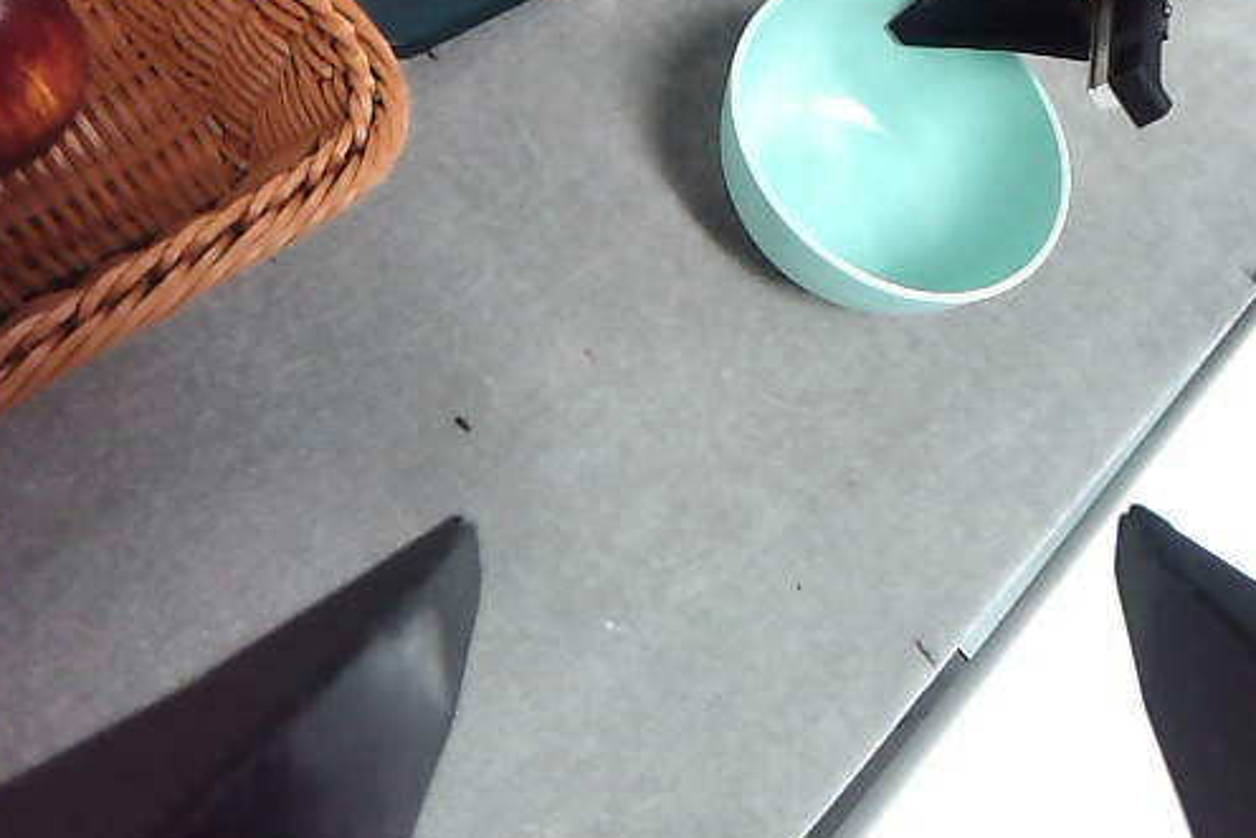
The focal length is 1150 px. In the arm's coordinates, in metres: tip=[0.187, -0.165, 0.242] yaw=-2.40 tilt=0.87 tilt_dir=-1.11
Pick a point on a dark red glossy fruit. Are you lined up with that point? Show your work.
Dark red glossy fruit: pixel (11, 49)
Where the gripper would land if it went straight down: (542, 732)
Error right in the picture ≈ -0.145 m
Error up in the picture ≈ 0.136 m
Picture right, in the arm's axes = (cos(yaw), sin(yaw)) = (cos(-2.40), sin(-2.40)) = (-0.737, -0.675)
Picture up, in the arm's axes = (-sin(yaw), cos(yaw)) = (0.675, -0.737)
Move = error right × picture right + error up × picture up = -0.145 × (-0.737, -0.675) + 0.136 × (0.675, -0.737) = (0.199, -0.002) m
Goal = tip + move = (0.187, -0.165) + (0.199, -0.002) = (0.386, -0.167) m
Length of the move = √(0.199² + (-0.002)²) = 0.199 m
Lined up (within 0.02 m)? 0.199 ≥ 0.02, so no
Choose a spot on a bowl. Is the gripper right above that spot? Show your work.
Bowl: pixel (897, 143)
Where the gripper would land if it went straight down: (542, 732)
Error right in the picture ≈ 0.108 m
Error up in the picture ≈ 0.205 m
Picture right, in the arm's axes = (cos(yaw), sin(yaw)) = (cos(-2.40), sin(-2.40)) = (-0.737, -0.675)
Picture up, in the arm's axes = (-sin(yaw), cos(yaw)) = (0.675, -0.737)
Move = error right × picture right + error up × picture up = 0.108 × (-0.737, -0.675) + 0.205 × (0.675, -0.737) = (0.059, -0.224) m
Goal = tip + move = (0.187, -0.165) + (0.059, -0.224) = (0.246, -0.389) m
Length of the move = √(0.059² + (-0.224)²) = 0.232 m
Lined up (within 0.02 m)? 0.232 ≥ 0.02, so no
